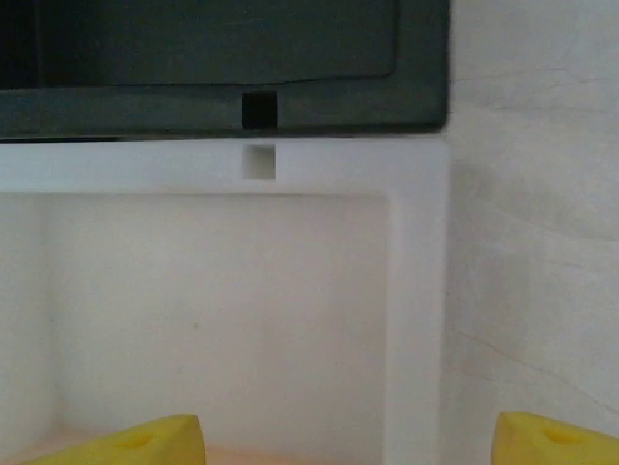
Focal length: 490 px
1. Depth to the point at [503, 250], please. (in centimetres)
roughly 15.9 centimetres
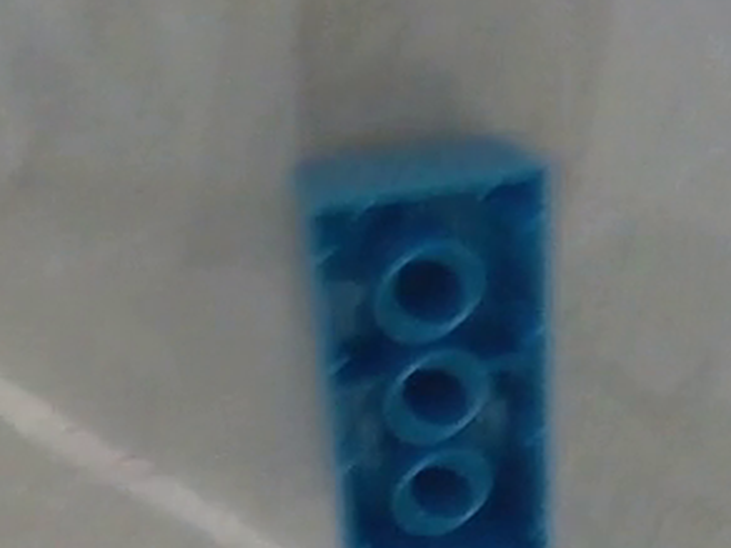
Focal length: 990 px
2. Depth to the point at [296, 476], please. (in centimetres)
roughly 16.7 centimetres
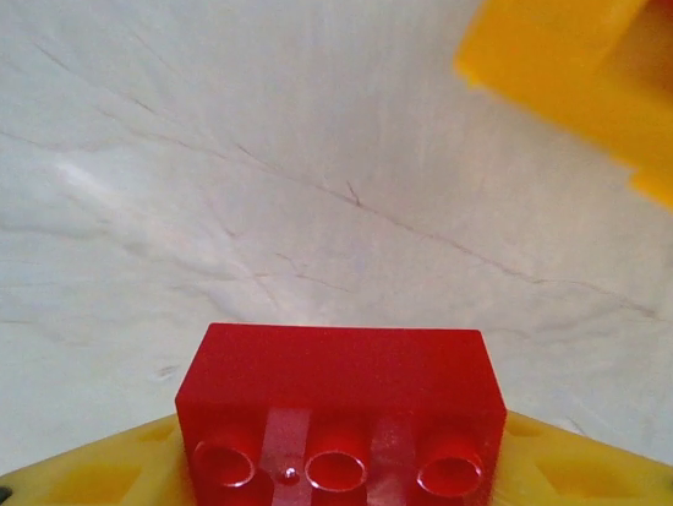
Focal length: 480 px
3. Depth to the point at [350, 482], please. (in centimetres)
roughly 6.9 centimetres
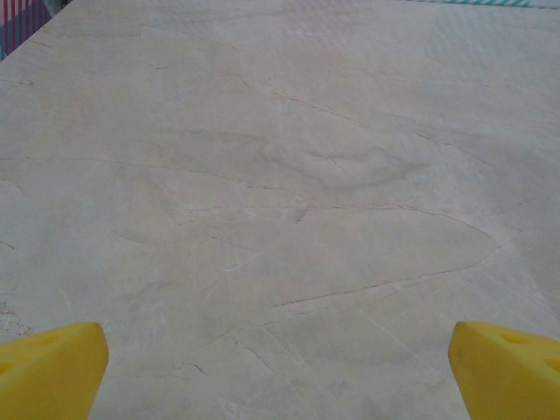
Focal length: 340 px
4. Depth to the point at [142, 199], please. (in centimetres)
roughly 19.1 centimetres
